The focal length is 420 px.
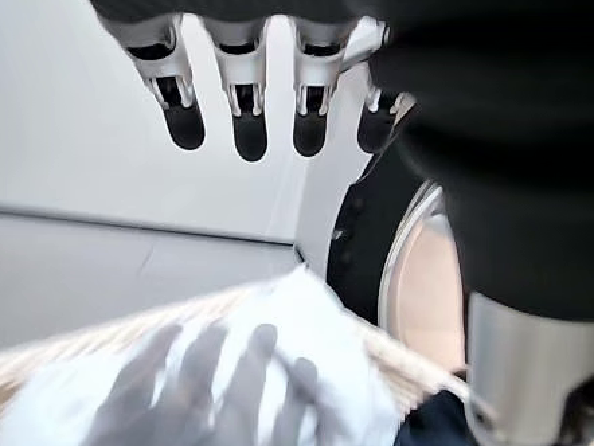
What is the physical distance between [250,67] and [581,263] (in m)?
0.11

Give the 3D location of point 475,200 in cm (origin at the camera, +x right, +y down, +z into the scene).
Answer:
(2.4, -0.3, 6.0)

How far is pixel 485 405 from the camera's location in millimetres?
80

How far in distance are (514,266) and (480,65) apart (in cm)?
2.8

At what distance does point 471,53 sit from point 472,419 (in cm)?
6.8

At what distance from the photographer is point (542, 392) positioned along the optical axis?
0.07 meters

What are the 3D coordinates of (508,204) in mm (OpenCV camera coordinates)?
(27, -2, 58)

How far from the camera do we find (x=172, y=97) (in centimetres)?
14.3

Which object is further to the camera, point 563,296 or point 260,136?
point 260,136

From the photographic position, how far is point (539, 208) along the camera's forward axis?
5.6 centimetres

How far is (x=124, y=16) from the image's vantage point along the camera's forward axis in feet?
0.25

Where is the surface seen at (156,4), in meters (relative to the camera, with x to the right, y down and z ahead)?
(-0.023, -0.036, 0.072)

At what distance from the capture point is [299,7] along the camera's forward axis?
0.221 ft

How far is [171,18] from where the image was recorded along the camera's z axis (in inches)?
3.74

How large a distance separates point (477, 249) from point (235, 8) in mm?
53

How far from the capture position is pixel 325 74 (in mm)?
147

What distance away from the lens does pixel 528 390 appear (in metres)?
0.07

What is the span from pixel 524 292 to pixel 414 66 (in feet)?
0.12

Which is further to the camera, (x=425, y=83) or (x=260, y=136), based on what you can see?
(x=260, y=136)

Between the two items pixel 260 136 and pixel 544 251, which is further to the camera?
pixel 260 136

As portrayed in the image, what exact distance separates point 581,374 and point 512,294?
0.059 ft
